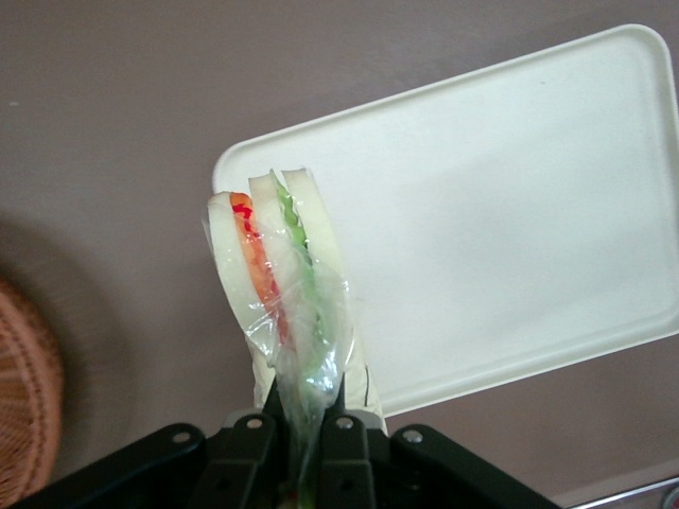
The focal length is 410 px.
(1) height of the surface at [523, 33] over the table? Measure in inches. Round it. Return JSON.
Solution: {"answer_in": 0}
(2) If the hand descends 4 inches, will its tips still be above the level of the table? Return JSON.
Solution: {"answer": true}
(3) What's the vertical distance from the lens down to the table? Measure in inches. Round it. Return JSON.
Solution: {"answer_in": 14}
